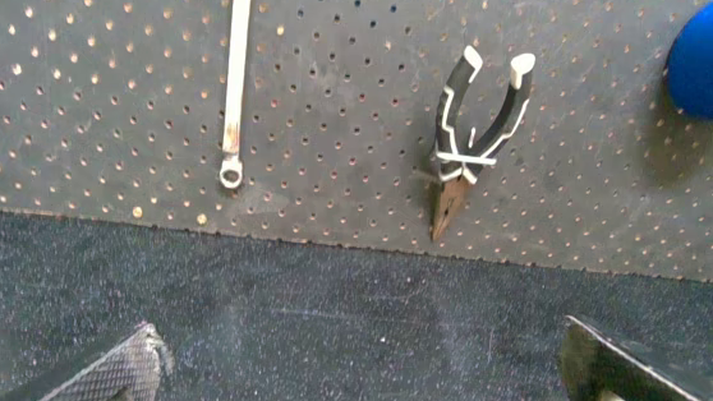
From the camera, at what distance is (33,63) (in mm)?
299

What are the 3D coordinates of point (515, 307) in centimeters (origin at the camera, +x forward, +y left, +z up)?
(35.7, -13.6, -9.1)

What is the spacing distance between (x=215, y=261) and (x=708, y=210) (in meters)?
0.443

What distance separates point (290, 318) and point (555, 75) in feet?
0.908

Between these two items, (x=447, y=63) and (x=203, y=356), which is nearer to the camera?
(x=203, y=356)

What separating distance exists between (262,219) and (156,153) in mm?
102

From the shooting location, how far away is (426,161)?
352 millimetres

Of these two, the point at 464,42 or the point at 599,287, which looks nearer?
the point at 464,42

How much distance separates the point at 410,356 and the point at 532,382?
87 mm

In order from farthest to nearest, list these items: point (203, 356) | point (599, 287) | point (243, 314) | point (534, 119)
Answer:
point (599, 287) → point (534, 119) → point (243, 314) → point (203, 356)

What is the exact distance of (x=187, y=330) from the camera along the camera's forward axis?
0.280 metres

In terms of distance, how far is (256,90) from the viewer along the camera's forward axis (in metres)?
0.319

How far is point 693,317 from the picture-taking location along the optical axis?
0.389m

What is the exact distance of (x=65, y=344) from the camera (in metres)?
0.255

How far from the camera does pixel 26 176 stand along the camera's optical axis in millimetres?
335

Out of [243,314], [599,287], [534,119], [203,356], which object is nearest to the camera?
[203,356]

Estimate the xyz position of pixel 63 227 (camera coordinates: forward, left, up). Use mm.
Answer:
(341, 246, -23)

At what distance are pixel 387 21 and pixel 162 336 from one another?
10.68 inches

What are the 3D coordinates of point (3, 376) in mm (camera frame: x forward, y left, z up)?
(232, 202, -100)

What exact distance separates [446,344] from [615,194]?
0.683 feet

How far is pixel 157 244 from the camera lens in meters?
0.344

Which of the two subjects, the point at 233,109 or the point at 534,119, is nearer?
the point at 233,109

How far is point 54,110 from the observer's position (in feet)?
1.030
